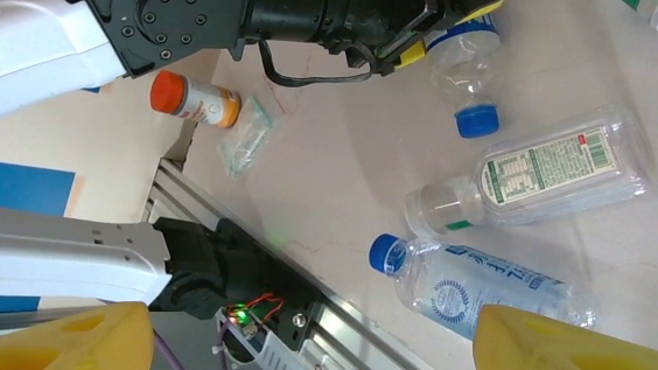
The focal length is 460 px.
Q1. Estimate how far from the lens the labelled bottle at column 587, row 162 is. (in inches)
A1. 10.4 in.

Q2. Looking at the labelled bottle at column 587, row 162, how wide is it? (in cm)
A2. 5.4 cm.

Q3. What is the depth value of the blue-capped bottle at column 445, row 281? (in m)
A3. 0.318 m.

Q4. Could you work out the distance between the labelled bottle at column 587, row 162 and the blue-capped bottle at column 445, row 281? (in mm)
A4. 119 mm.

